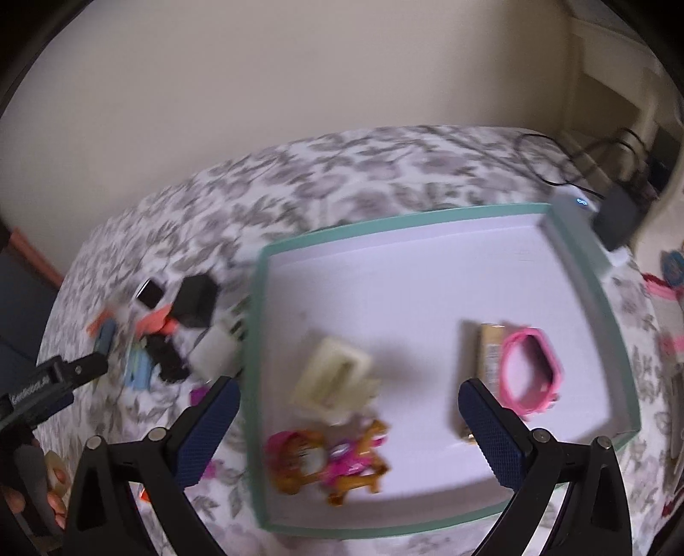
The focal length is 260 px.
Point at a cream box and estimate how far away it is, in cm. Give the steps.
Pixel: (331, 374)
Opposite edges: (320, 422), (357, 348)
Size in the image = √((357 - 320)² + (422 - 348)²) = 83 px
True size ≈ 5.3 cm
Depth = focal length · true size / size in the image = 260 · 5.3 / 83 = 16.6 cm
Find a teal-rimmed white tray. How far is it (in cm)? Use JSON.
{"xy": [257, 325], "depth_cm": 19.9}
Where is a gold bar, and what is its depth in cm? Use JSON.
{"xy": [490, 355], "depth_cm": 15.1}
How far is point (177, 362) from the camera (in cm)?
21.0
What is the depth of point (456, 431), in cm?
15.1
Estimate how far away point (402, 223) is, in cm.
22.0
